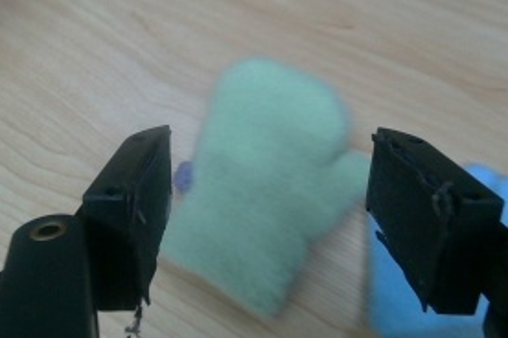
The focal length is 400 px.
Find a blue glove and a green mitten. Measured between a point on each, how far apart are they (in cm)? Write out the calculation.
Blue glove: pixel (431, 324), depth ~ 15.8 cm
Green mitten: pixel (260, 195), depth ~ 17.5 cm
Offset in the image plane ~ 8.3 cm
Depth offset = 17.5 - 15.8 = 1.7 cm
Total distance = sqrt(offset in the image plane**2 + depth offset**2) = sqrt(8.3**2 + 1.7**2) = 8.5 cm
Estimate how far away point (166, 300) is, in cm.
17.2
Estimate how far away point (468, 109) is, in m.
0.216
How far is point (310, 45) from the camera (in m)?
0.238
